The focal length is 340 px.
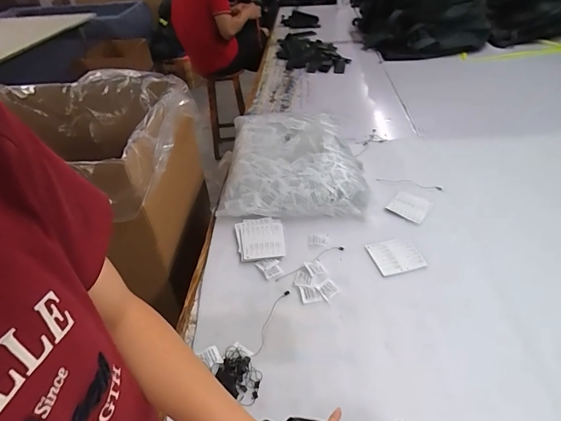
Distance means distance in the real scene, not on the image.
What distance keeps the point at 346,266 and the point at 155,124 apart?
1.893 feet

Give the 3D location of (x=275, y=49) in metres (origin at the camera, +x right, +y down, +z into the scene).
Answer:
(-0.033, -0.984, 2.092)

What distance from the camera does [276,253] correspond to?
0.74m

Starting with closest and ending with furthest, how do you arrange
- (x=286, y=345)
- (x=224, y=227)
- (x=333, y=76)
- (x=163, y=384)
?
(x=163, y=384) → (x=286, y=345) → (x=224, y=227) → (x=333, y=76)

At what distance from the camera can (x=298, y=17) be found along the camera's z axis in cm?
252.7

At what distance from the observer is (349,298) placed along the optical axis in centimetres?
66.3

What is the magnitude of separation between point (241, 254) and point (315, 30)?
7.638 feet

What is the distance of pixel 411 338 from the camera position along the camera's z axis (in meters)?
0.63

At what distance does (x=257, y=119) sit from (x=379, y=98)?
1035 millimetres

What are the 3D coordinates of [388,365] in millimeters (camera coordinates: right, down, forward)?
(188, 269, 596)

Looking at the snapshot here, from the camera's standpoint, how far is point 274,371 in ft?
1.83

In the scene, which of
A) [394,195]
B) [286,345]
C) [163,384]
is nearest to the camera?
[163,384]

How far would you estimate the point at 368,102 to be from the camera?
157.6cm

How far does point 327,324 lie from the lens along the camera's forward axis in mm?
628

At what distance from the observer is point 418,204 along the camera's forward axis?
2.920 feet

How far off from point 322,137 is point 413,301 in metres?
0.49

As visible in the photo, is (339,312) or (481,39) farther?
(481,39)

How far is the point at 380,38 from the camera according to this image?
6.827 feet

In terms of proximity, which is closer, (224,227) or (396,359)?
(396,359)

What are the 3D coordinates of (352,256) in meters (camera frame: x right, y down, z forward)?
(0.155, 0.099, 0.746)

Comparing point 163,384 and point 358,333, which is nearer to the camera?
point 163,384

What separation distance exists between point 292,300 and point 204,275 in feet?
0.63

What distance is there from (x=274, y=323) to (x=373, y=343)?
0.18m
